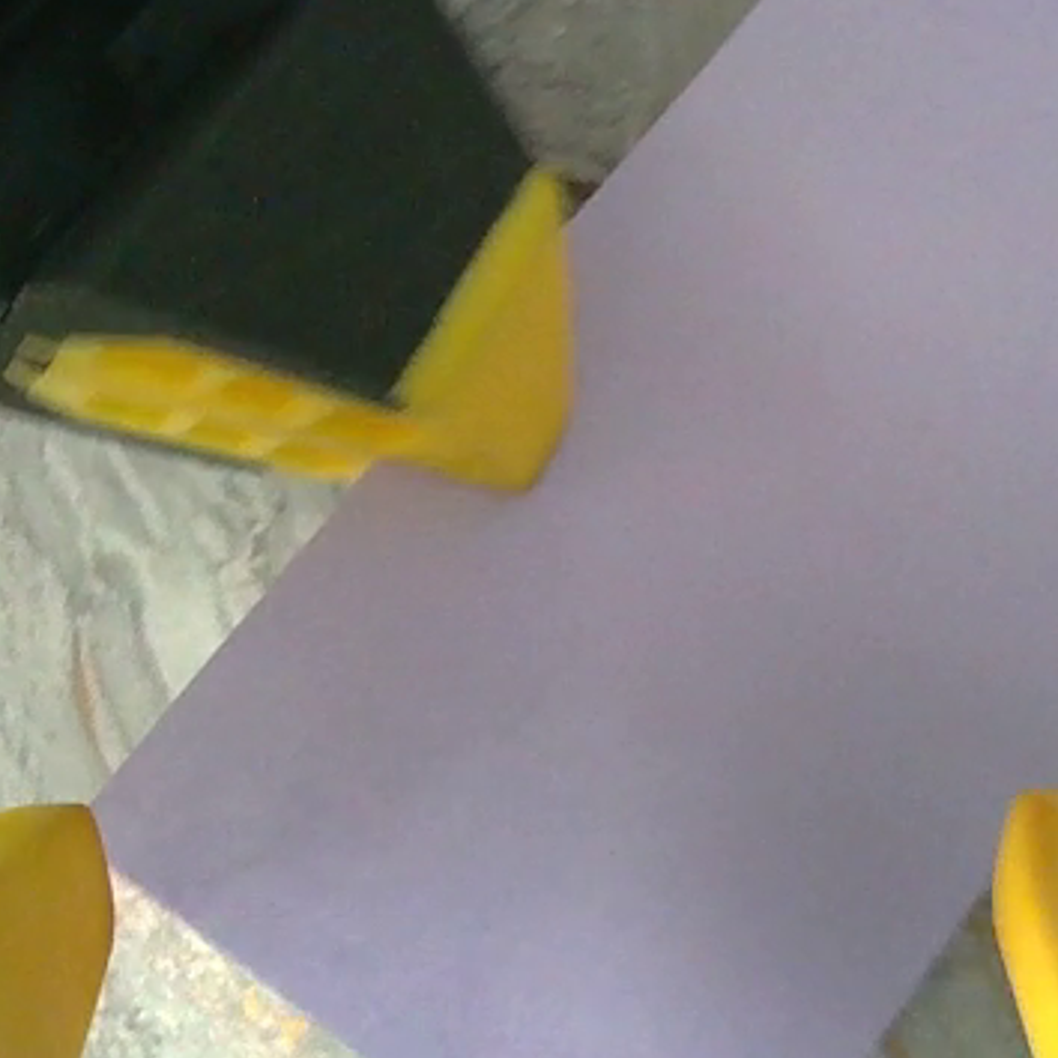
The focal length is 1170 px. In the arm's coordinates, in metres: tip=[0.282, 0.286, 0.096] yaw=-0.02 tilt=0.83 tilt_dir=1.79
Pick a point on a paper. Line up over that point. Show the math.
Paper: pixel (593, 787)
Where the gripper would land: (688, 851)
Gap right in the picture ≈ -0.012 m
Gap up in the picture ≈ 0.009 m
Picture right, in the arm's axes = (cos(yaw), sin(yaw)) = (cos(-0.02), sin(-0.02)) = (1.000, -0.020)
Picture up, in the arm's axes = (-sin(yaw), cos(yaw)) = (0.020, 1.000)
Move = gap right × picture right + gap up × picture up = -0.012 × (1.000, -0.020) + 0.009 × (0.020, 1.000) = (-0.012, 0.009) m
New position = tip + move = (0.282, 0.286) + (-0.012, 0.009) = (0.270, 0.295) m
Length of the move = √((-0.012)² + 0.009²) = 0.015 m
Lined up before moving (within 0.02 m)? 0.015 < 0.02, so yes
